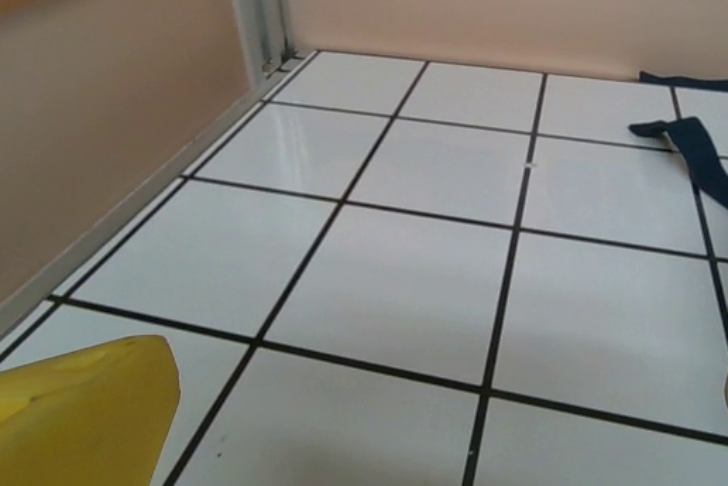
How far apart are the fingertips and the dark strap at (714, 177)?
Around 11.3 inches.
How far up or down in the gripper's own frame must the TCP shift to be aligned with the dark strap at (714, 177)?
Down: 3.2 inches.
